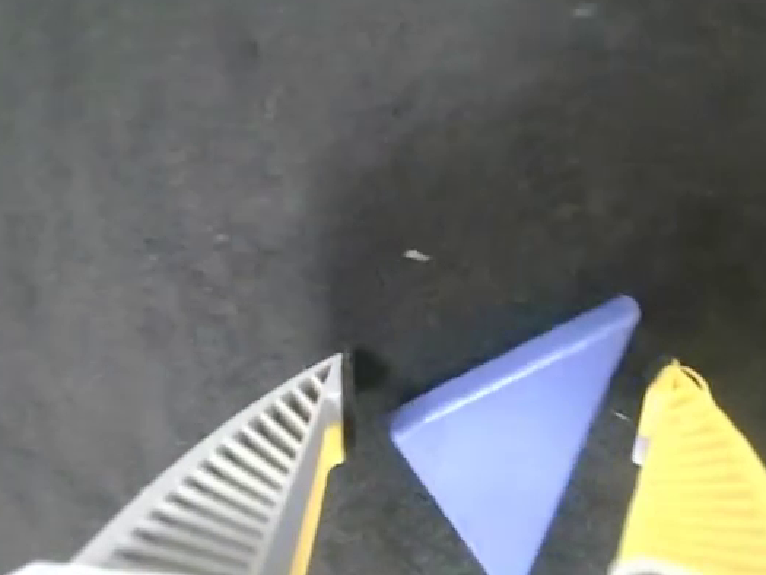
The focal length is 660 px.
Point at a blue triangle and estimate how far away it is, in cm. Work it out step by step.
Position in the image: (508, 445)
Edges: (431, 391), (578, 454)
Apparent size = √((578 − 431)² + (454 − 391)²) = 160 px
Real size ≈ 2.9 cm
Distance from the camera = focal length × real size / apparent size = 660 × 2.9 / 160 = 12.0 cm
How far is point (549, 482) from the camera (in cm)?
12.1
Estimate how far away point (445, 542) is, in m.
0.133
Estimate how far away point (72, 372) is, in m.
0.121
